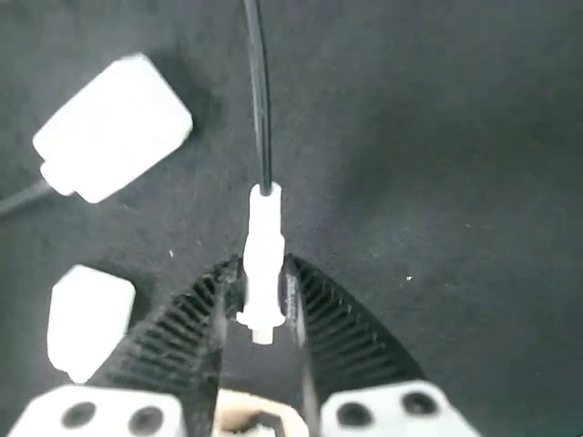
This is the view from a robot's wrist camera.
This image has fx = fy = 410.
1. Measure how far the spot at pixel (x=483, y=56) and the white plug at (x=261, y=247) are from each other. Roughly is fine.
About 10cm.
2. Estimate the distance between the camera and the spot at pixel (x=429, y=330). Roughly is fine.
About 20cm.
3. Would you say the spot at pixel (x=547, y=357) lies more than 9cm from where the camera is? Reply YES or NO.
YES.
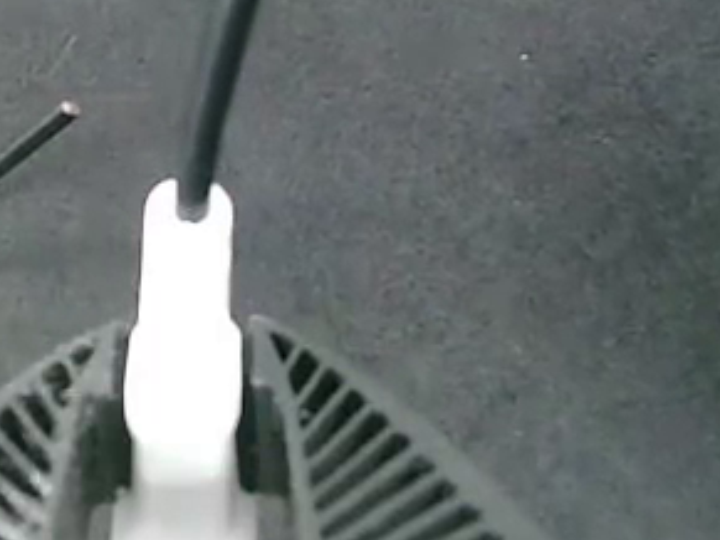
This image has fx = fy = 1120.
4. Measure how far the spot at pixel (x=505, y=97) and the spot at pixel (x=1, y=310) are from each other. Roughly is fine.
About 13cm.
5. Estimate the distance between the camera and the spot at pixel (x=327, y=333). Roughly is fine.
About 23cm.
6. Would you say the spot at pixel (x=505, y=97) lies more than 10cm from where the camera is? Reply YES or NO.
YES.
